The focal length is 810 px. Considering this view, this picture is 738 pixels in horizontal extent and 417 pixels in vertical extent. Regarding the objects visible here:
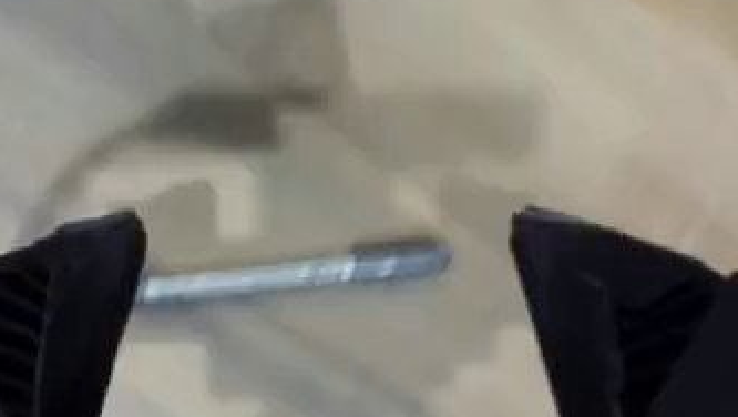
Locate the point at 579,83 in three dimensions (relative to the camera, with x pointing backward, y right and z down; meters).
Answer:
(-0.377, 0.096, -0.058)

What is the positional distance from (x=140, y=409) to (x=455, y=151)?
18.2cm

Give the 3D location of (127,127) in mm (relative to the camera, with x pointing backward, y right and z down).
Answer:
(-339, -103, -35)

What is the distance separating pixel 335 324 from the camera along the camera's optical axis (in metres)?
0.37

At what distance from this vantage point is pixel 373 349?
0.38m

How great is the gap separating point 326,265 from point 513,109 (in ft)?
0.36

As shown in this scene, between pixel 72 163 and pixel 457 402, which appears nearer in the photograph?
pixel 72 163

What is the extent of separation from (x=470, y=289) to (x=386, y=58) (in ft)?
0.37

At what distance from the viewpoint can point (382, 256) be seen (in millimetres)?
365

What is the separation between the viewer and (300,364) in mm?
370

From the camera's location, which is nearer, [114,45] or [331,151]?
[114,45]

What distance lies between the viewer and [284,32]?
34.7cm

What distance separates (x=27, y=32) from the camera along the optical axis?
0.33m

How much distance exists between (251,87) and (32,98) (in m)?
0.09

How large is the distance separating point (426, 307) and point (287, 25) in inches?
5.61

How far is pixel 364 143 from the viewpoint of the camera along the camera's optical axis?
0.36 meters

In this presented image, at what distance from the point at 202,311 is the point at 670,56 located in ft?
0.80

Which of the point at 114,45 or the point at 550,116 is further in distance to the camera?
the point at 550,116

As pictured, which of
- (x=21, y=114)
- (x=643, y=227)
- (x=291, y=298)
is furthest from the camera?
(x=643, y=227)

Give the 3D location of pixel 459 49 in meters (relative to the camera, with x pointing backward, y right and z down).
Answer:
(-0.364, 0.040, -0.071)

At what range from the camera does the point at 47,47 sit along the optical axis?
328 millimetres

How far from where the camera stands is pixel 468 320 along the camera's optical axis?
38.3cm

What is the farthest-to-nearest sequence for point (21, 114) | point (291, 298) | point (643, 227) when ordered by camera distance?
point (643, 227) → point (291, 298) → point (21, 114)
